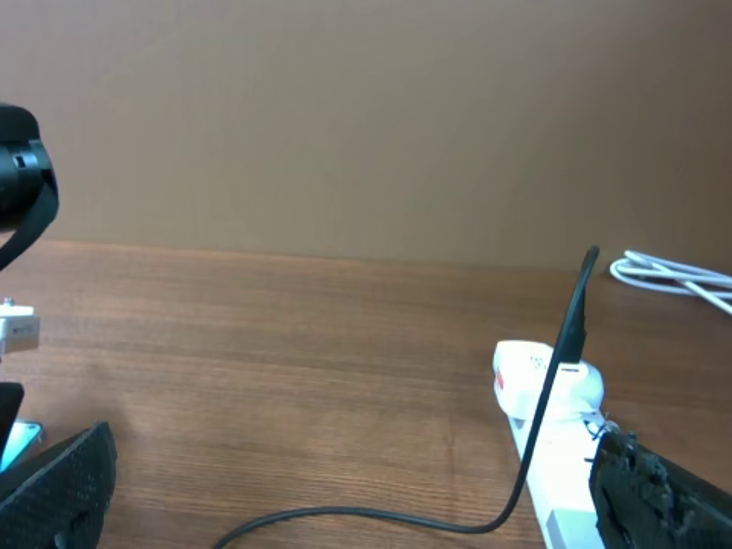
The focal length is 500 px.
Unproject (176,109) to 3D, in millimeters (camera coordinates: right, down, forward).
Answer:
(-221, -192, 567)

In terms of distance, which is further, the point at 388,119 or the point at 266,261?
the point at 266,261

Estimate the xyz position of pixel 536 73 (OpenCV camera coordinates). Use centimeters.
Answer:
(18.7, -22.1, 54.7)

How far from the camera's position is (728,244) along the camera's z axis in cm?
63.1

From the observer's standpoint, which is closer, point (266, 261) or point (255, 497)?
point (255, 497)

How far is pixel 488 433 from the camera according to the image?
366 mm

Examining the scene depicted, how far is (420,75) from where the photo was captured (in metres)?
0.549

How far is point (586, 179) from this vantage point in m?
0.597

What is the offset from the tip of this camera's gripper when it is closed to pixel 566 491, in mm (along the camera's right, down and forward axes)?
(120, 93, 196)

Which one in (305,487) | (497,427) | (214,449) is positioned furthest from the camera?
(497,427)

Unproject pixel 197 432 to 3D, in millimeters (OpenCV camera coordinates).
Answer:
(-120, 112, 348)

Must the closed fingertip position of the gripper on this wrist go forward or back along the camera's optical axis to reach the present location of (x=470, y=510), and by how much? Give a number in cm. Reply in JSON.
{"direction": "forward", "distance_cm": 21.1}

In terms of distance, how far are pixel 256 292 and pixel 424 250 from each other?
0.224 m

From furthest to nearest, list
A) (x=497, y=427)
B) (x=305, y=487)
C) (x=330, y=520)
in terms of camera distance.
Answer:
(x=497, y=427) → (x=305, y=487) → (x=330, y=520)

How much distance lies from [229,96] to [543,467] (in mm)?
490

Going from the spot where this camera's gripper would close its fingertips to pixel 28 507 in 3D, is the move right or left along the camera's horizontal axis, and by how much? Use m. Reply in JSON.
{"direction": "left", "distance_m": 0.046}

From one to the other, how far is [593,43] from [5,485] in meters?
0.617

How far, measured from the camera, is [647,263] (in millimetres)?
620

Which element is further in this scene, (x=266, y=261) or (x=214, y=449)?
(x=266, y=261)

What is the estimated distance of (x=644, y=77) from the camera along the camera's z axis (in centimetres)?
54.7

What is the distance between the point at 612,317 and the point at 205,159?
1.643 ft

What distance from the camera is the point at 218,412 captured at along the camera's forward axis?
369 millimetres

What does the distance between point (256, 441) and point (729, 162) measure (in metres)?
0.612

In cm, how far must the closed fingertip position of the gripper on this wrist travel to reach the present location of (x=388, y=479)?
25.0

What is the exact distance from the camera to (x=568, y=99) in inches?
21.98

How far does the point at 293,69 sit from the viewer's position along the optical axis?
547 mm

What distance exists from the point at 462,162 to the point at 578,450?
366 mm
